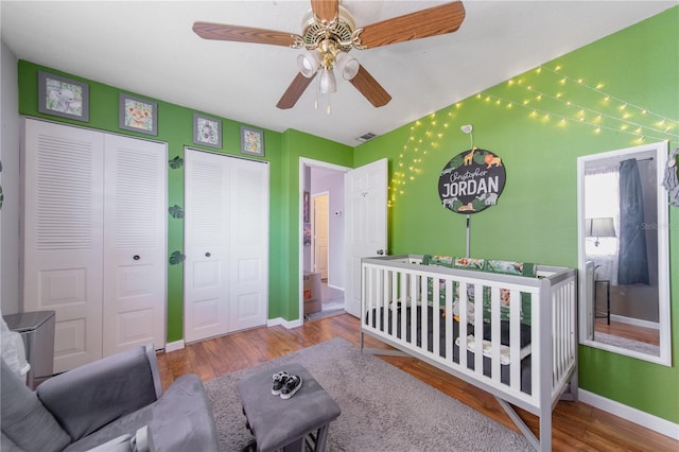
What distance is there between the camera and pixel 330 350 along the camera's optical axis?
242 cm

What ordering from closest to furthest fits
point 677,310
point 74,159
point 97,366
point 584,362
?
point 97,366 → point 677,310 → point 584,362 → point 74,159

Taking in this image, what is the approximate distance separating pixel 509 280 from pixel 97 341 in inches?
127

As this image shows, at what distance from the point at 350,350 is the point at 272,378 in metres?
1.21

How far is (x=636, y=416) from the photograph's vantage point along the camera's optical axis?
151 centimetres

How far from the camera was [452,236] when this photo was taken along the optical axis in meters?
2.48

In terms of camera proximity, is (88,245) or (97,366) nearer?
(97,366)

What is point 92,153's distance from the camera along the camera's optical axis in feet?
6.97

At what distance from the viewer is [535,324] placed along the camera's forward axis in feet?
4.31

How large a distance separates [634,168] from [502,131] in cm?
86

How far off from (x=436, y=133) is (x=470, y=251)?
50.7 inches

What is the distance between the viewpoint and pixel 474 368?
156 cm

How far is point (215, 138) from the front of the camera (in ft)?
9.06

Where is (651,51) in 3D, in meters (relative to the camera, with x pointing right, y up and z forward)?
(1.89, 1.05, 1.49)

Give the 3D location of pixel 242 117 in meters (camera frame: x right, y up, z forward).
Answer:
(-1.11, 1.24, 2.81)

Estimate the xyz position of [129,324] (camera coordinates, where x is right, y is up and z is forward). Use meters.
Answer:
(-1.93, -0.91, 2.27)

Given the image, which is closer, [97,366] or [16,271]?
[97,366]

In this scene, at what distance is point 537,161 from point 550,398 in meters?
1.62

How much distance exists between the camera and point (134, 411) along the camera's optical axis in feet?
3.92

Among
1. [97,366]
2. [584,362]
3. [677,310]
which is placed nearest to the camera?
[97,366]

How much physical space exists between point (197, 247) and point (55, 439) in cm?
185

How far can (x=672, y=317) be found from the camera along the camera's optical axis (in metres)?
1.44

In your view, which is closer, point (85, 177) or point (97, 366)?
point (97, 366)
